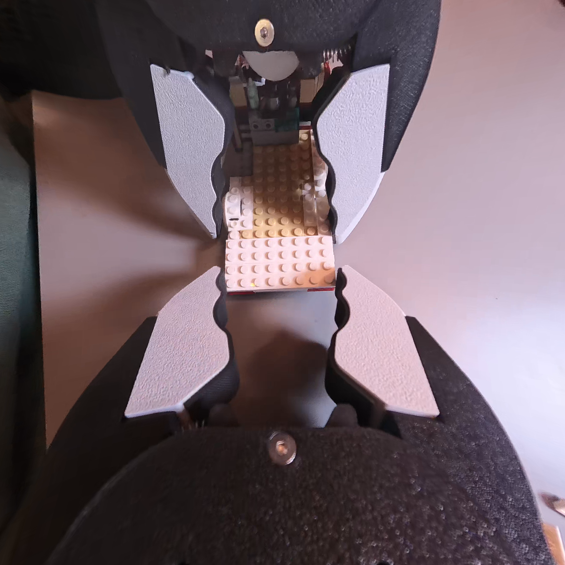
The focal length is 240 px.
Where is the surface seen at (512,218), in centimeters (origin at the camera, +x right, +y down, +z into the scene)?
(15.8, -4.4, 16.3)

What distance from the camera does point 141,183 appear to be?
187mm

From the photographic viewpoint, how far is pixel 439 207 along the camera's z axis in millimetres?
168

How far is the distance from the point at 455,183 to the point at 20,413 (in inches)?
12.68

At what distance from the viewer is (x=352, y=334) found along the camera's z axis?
83 mm

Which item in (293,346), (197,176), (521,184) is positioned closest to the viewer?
(197,176)

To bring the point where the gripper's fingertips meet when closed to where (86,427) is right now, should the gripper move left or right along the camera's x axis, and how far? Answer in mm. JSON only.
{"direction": "left", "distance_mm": 46}

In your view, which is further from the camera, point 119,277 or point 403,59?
point 119,277

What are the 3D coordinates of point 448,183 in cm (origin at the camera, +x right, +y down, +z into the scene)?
(12.1, -7.2, 17.3)

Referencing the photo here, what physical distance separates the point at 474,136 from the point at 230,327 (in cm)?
23.1

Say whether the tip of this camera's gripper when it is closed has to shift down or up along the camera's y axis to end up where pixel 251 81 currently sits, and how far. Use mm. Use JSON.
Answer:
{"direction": "up", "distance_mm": 102}

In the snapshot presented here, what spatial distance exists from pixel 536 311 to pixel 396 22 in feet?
0.57

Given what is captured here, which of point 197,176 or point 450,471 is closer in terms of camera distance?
point 450,471

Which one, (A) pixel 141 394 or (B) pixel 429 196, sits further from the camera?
(B) pixel 429 196

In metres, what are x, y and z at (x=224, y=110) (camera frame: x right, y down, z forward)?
(-0.023, -0.069, 0.096)

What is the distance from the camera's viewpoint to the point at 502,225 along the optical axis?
6.39 inches

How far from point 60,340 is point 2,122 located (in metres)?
0.18

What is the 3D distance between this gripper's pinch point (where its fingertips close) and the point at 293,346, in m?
0.05

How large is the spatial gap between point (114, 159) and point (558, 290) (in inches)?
13.03

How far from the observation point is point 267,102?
0.14 metres

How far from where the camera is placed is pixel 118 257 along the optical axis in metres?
0.17

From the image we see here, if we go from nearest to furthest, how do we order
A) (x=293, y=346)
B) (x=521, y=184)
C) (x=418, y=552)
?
(x=418, y=552)
(x=293, y=346)
(x=521, y=184)

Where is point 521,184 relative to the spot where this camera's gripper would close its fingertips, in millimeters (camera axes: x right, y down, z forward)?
(171, -62, 25)

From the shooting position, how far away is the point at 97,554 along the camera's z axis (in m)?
0.04

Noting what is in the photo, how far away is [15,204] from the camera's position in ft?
0.56

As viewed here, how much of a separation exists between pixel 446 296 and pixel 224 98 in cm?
16.4

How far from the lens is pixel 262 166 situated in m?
0.16
